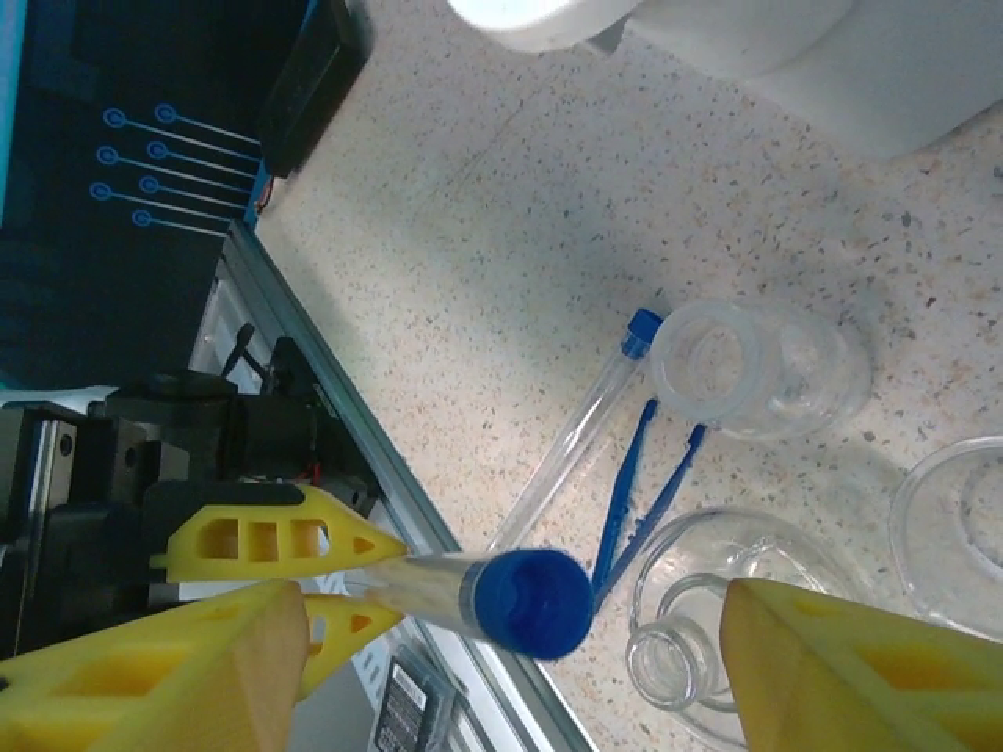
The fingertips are 169 millimeters off the counter.
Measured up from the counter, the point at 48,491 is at 211 millimeters.
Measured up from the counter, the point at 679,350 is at 75 millimeters.
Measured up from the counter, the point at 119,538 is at 198 millimeters.
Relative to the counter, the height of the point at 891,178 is 0 millimeters.
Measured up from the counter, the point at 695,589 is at 58 millimeters.
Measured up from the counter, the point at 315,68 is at 27 millimeters.
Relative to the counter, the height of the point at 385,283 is 0 millimeters.
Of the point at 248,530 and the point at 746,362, the point at 248,530 is higher.
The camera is 236 millimeters above the counter.
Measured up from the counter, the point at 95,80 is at 144 millimeters.
